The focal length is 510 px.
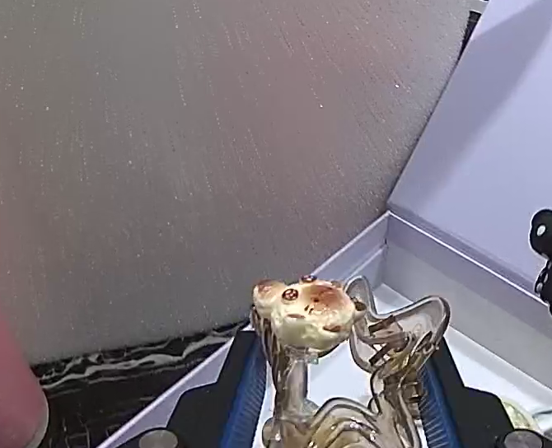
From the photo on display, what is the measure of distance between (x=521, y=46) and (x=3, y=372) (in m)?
0.289

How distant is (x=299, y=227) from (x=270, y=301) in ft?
0.488

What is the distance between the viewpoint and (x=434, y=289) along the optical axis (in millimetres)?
261

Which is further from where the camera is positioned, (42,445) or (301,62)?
(42,445)

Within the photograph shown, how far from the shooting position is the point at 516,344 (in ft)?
0.768

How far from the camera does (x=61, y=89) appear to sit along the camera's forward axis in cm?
17.4

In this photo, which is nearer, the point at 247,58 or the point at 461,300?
the point at 247,58

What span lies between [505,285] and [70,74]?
0.688 feet

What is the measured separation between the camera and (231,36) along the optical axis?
182 millimetres

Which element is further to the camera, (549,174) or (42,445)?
(42,445)

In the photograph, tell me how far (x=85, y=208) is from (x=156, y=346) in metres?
0.100

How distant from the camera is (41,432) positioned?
230mm

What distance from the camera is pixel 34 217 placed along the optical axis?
0.204 metres

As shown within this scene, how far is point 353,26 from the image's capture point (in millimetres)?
196

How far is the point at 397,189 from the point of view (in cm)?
25.5

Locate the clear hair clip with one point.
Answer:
(346, 391)

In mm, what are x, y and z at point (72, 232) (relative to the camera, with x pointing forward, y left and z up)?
(216, 92, -4)

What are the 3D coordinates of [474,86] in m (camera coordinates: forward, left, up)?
(0.233, -0.099, 0.070)
